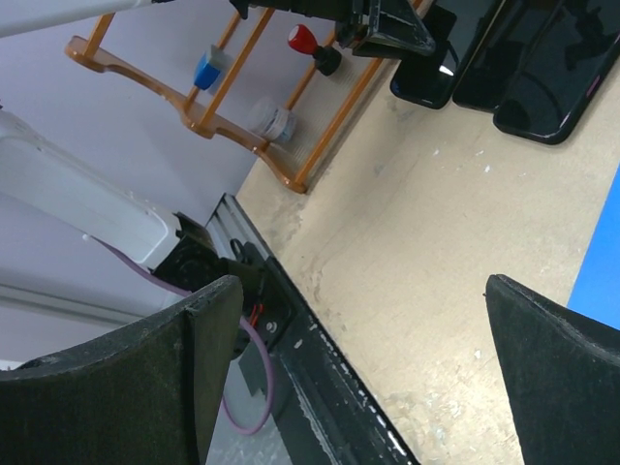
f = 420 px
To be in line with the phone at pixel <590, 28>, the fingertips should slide 185 millimeters to the right.
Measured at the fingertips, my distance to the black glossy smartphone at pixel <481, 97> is 320 millimeters.
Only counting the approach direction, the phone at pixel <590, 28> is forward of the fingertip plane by 268 millimeters.
